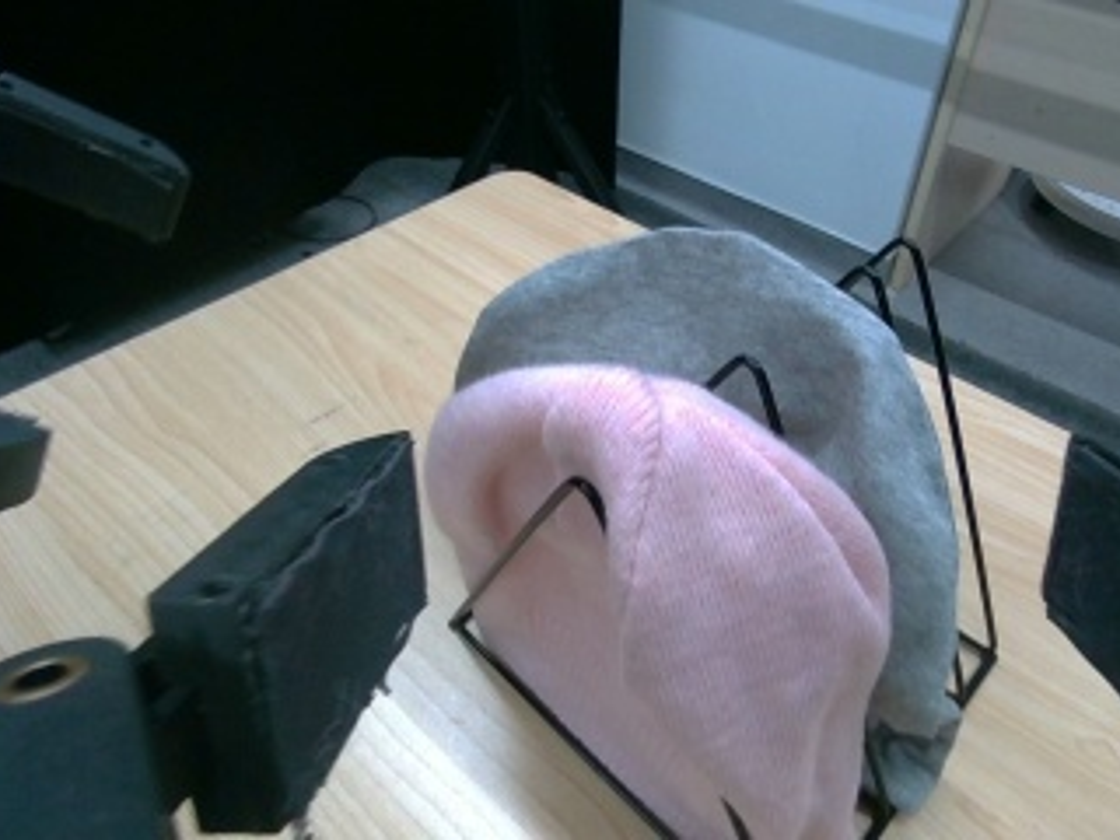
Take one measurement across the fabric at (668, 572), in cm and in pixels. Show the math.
Actual size: about 14.9 cm
Opposite edges: (478, 382), (859, 763)
Size in the image = sqrt((859 - 478)^2 + (763 - 382)^2) = 539 px
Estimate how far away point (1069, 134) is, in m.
1.209
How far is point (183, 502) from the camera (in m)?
0.391
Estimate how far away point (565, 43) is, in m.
1.442
